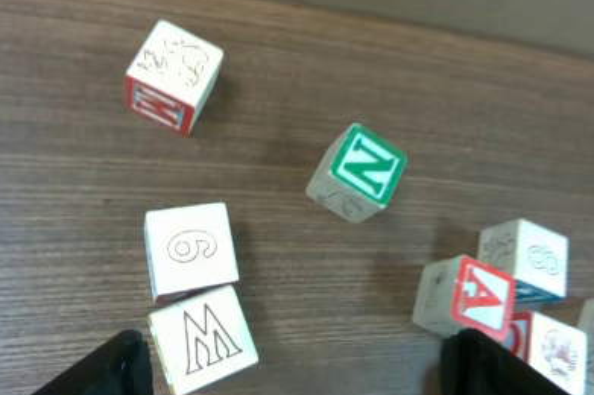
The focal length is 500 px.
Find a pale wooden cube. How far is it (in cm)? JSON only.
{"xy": [201, 331], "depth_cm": 17.3}
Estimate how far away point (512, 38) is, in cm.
32.2
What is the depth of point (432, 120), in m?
0.276
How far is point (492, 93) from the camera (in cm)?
29.9
